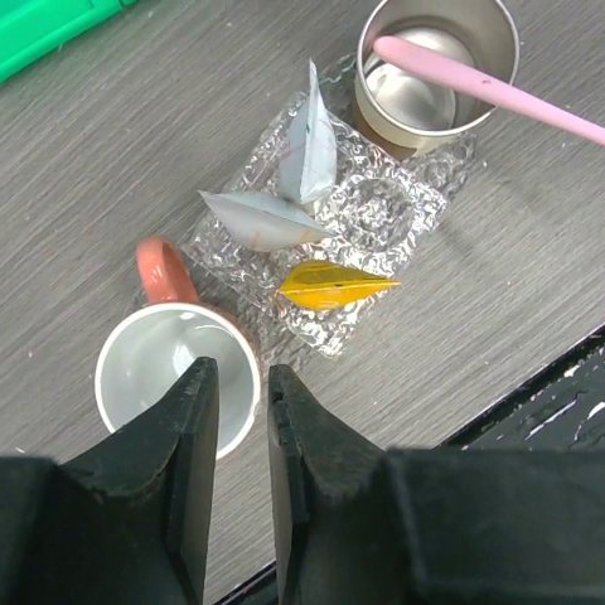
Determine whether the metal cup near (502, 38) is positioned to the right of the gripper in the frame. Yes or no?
Yes
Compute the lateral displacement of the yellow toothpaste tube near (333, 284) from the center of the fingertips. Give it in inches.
It's 1.4 in right.
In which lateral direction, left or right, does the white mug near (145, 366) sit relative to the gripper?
Should be left.
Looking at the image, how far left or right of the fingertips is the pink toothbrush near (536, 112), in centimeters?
Something like 13.2 cm right.
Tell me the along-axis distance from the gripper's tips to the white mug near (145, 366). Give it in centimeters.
9.2 cm from the fingertips.
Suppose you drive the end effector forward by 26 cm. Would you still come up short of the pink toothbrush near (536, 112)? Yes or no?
No
